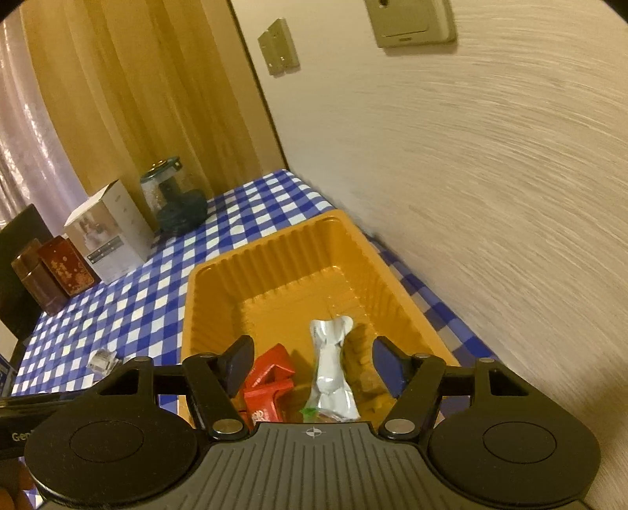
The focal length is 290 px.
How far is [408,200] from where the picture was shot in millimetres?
287

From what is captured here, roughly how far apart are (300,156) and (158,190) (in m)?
0.316

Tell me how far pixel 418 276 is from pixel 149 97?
2.257 ft

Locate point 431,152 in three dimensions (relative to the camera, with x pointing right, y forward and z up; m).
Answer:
(0.098, 0.212, 0.097)

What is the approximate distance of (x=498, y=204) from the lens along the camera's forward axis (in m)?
0.170

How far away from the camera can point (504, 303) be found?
20.3 cm

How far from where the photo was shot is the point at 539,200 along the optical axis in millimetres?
132

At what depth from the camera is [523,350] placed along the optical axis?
7.62 inches

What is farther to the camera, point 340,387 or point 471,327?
point 471,327

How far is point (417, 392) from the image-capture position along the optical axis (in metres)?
0.070

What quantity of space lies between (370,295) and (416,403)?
0.238 m

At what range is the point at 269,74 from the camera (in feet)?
1.603

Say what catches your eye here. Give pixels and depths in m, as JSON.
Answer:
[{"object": "long silver-white packet", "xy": [331, 369], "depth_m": 0.251}, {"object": "orange tray", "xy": [274, 251], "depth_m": 0.378}]

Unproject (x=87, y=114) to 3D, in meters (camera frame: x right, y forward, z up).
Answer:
(-0.545, 0.476, 0.378)

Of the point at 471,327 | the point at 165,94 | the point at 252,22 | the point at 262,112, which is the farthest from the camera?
the point at 262,112

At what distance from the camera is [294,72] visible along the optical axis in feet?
1.281

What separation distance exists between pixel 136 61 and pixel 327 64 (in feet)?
1.715

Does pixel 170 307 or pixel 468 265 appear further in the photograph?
pixel 170 307
